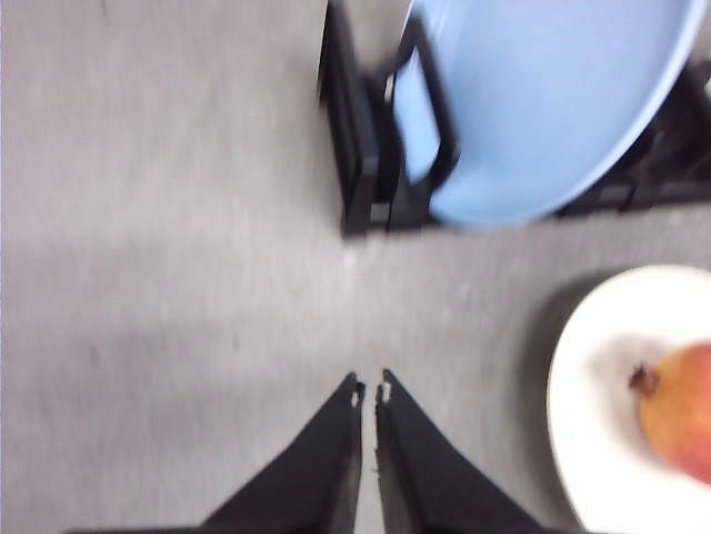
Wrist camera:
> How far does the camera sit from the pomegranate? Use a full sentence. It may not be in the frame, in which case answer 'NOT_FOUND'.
In camera coordinates, the pomegranate has a depth of 26.5 cm.
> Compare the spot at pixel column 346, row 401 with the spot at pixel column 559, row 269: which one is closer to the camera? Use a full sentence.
In this photo, of the spot at pixel column 346, row 401 and the spot at pixel column 559, row 269, the one closer to the camera is the spot at pixel column 346, row 401.
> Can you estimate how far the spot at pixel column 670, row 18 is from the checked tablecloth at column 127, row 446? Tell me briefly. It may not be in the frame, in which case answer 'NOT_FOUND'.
NOT_FOUND
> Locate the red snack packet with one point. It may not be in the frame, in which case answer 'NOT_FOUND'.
NOT_FOUND
